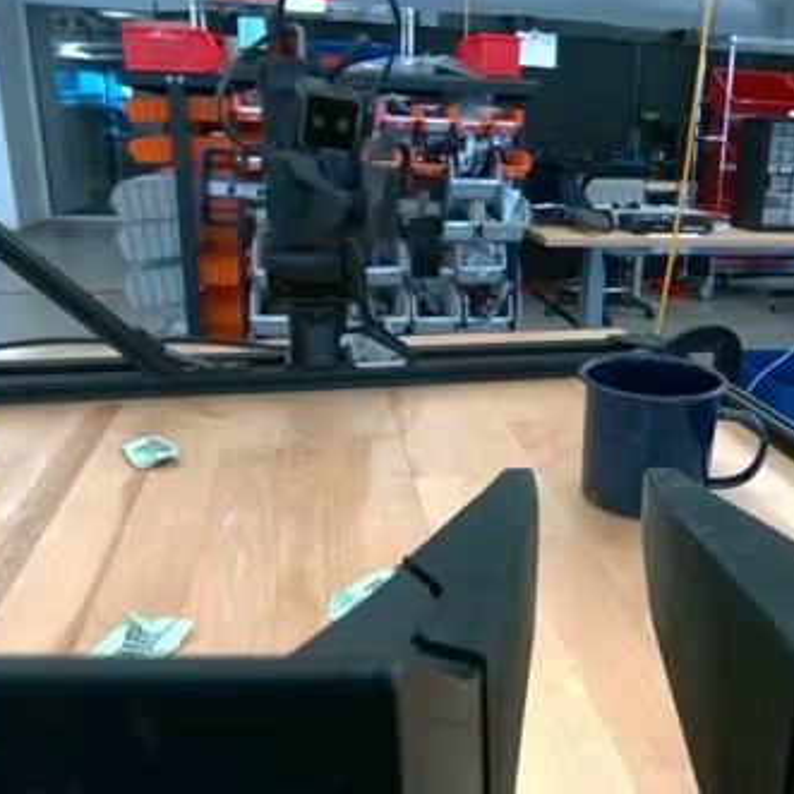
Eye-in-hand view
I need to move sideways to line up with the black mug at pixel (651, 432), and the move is 0.078 m right.
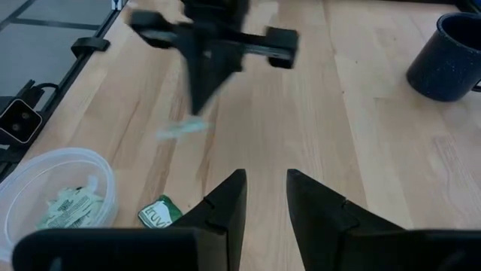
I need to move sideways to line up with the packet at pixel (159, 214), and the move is 0.098 m left.
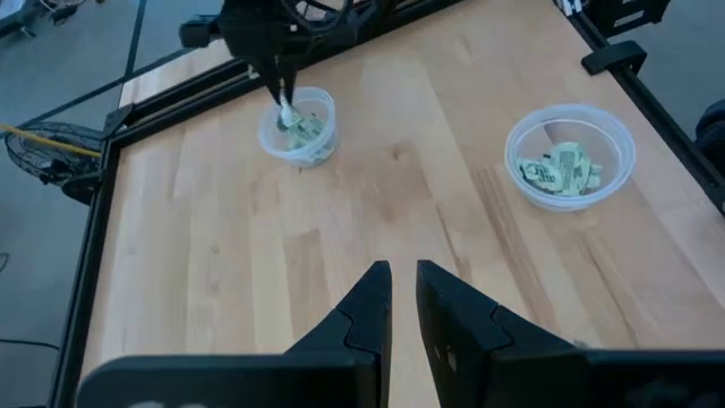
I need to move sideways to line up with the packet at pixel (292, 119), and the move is 0.103 m left.
